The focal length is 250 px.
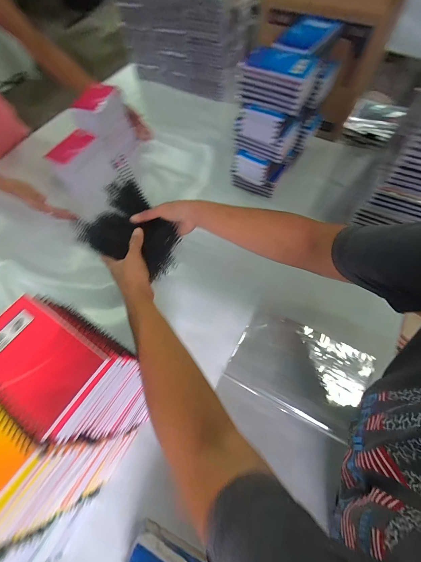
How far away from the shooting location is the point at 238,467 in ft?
0.717

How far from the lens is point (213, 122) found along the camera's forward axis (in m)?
0.862

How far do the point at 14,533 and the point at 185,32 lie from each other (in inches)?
46.14

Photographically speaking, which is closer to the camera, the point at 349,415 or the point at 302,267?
the point at 302,267

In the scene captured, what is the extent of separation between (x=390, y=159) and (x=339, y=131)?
0.251m

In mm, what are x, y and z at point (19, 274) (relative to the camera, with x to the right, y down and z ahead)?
(-472, -15, 606)

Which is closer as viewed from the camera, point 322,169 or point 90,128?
point 90,128

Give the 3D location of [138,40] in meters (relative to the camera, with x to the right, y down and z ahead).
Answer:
(-0.274, -0.916, 0.944)

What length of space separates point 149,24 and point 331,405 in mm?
1270

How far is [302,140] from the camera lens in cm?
66.6

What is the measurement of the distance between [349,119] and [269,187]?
1.081ft

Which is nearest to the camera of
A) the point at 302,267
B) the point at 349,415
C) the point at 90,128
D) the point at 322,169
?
the point at 302,267

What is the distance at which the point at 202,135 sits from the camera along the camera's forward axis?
83.3cm

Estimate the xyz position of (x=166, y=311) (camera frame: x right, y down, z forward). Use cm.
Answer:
(-9.8, 6.7, 53.7)

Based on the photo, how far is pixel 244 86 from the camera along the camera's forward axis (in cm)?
49.5

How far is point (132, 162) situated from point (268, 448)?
31.10 inches

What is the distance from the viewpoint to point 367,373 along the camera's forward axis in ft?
1.544

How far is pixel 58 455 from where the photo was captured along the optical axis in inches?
9.11

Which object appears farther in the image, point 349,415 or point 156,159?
point 156,159

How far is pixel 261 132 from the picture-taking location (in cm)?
53.8

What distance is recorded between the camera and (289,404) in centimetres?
45.7

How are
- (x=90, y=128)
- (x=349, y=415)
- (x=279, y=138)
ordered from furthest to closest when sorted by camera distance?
(x=90, y=128) > (x=279, y=138) > (x=349, y=415)

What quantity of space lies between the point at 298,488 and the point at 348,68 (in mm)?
927
